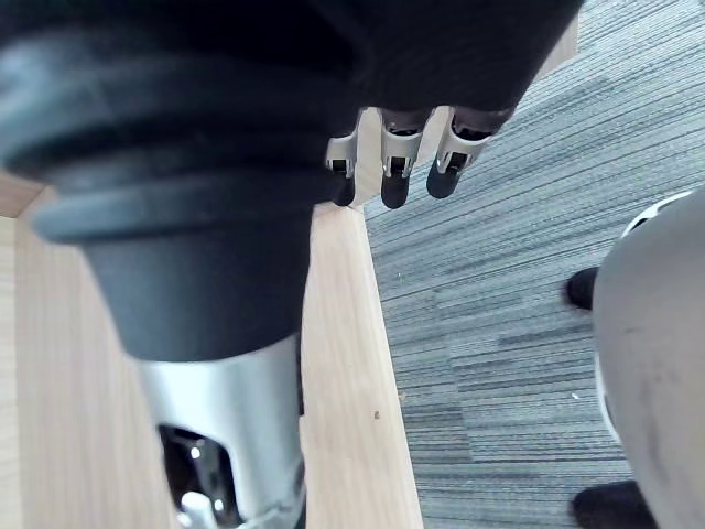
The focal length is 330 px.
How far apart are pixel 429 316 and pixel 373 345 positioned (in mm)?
121

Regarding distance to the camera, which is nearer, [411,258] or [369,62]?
[369,62]

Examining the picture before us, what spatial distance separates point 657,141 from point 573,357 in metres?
0.34

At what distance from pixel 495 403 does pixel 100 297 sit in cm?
60.6

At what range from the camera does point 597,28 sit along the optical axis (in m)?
0.52

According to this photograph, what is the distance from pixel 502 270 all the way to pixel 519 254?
38 mm

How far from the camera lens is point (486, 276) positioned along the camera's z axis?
592 mm

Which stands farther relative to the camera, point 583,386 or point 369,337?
point 369,337

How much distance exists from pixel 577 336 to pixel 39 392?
78.8 centimetres

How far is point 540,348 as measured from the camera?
536 mm

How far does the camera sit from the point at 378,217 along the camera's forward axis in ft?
2.38

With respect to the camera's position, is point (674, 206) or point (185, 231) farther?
point (674, 206)

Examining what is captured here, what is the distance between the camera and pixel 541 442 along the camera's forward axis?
0.52 m

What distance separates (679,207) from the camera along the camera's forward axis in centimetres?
12.8

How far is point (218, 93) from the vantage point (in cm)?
4.3

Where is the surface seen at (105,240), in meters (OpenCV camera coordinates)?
(-0.037, -0.006, 0.051)

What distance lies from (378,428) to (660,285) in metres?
0.56

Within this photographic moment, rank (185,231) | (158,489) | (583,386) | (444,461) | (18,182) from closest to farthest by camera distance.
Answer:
(185,231), (158,489), (18,182), (583,386), (444,461)

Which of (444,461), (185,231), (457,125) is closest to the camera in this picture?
(185,231)

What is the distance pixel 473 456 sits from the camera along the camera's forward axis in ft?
1.89

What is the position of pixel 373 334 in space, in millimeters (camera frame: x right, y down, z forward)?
(58, 109, 642)

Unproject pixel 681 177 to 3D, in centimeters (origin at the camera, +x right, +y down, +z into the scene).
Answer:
(47.6, -14.2, 45.5)

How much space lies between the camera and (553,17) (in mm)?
60
